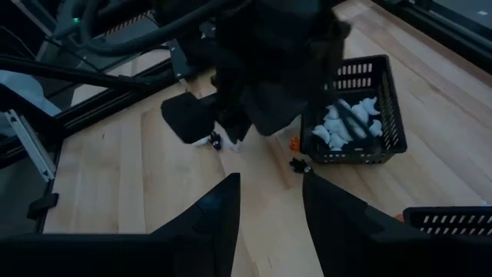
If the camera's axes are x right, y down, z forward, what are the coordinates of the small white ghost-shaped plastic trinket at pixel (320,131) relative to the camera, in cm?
(10.3, -1.1, 35.2)

